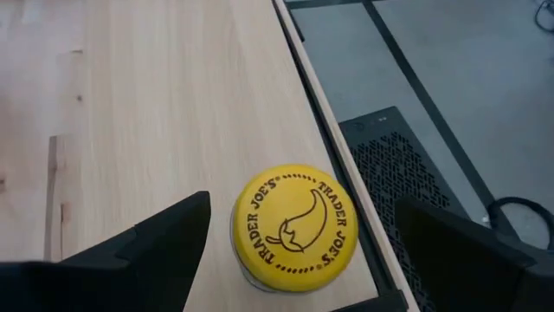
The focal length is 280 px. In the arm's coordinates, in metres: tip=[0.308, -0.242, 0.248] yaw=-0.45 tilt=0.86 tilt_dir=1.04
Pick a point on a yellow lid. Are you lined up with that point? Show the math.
Yellow lid: at (295, 226)
Going straight down, the gripper lands at: (305, 205)
Gap right in the picture ≈ -0.004 m
Gap up in the picture ≈ -0.008 m
Picture right, in the arm's axes = (cos(yaw), sin(yaw)) = (cos(-0.45), sin(-0.45)) = (0.900, -0.435)
Picture up, in the arm's axes = (-sin(yaw), cos(yaw)) = (0.435, 0.900)
Move = gap right · picture right + gap up · picture up = -0.004 · (0.900, -0.435) + (-0.008) · (0.435, 0.900) = (-0.007, -0.005) m
New position = tip + move = (0.308, -0.242) + (-0.007, -0.005) = (0.301, -0.247) m
Distance to move = √((-0.007)² + (-0.005)²) = 0.009 m
Lined up (within 0.02 m)? 0.009 < 0.02, so yes
